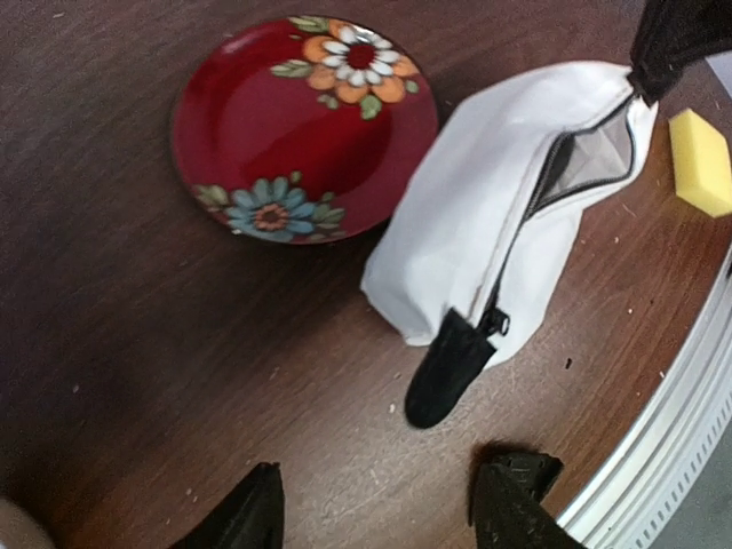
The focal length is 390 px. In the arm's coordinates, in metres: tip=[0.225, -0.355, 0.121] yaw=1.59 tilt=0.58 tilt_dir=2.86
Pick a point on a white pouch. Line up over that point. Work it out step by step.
White pouch: pixel (463, 269)
Spot straight below the gripper: (340, 407)
Offset right in the image ≈ 0.028 m
Offset up in the image ≈ 0.061 m
Image right, in the arm's axes = (cos(yaw), sin(yaw)) = (cos(1.59), sin(1.59)) = (-0.019, 1.000)
Image up, in the arm's axes = (-sin(yaw), cos(yaw)) = (-1.000, -0.019)
Move = offset right × image right + offset up × image up = 0.028 × (-0.019, 1.000) + 0.061 × (-1.000, -0.019) = (-0.062, 0.027) m
Goal = tip + move = (0.225, -0.355) + (-0.062, 0.027) = (0.163, -0.328) m
Length of the move = √((-0.062)² + 0.027²) = 0.068 m
Lined up to begin with (within 0.02 m)? 0.068 ≥ 0.02, so no
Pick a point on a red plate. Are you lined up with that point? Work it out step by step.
Red plate: pixel (305, 120)
Spot straight below the gripper: (340, 407)
Offset right in the image ≈ -0.025 m
Offset up in the image ≈ 0.166 m
Image right, in the arm's axes = (cos(yaw), sin(yaw)) = (cos(1.59), sin(1.59)) = (-0.019, 1.000)
Image up, in the arm's axes = (-sin(yaw), cos(yaw)) = (-1.000, -0.019)
Move = offset right × image right + offset up × image up = -0.025 × (-0.019, 1.000) + 0.166 × (-1.000, -0.019) = (-0.166, -0.028) m
Goal = tip + move = (0.225, -0.355) + (-0.166, -0.028) = (0.059, -0.383) m
Length of the move = √((-0.166)² + (-0.028)²) = 0.168 m
Lined up (within 0.02 m)? 0.168 ≥ 0.02, so no
